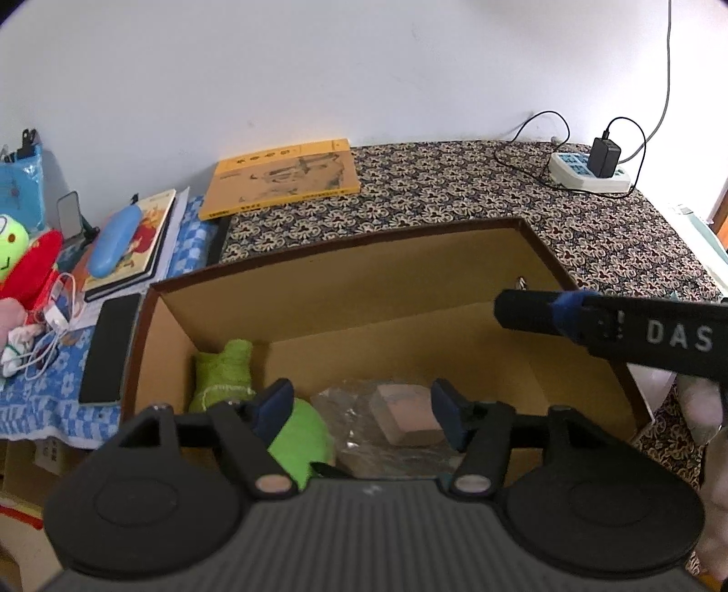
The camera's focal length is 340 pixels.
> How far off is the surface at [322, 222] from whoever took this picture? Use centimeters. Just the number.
44.5
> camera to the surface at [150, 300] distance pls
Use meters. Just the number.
0.225
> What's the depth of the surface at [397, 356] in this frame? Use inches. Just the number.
12.2
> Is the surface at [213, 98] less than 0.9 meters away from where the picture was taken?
Yes.
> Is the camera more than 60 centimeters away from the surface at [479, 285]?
No.
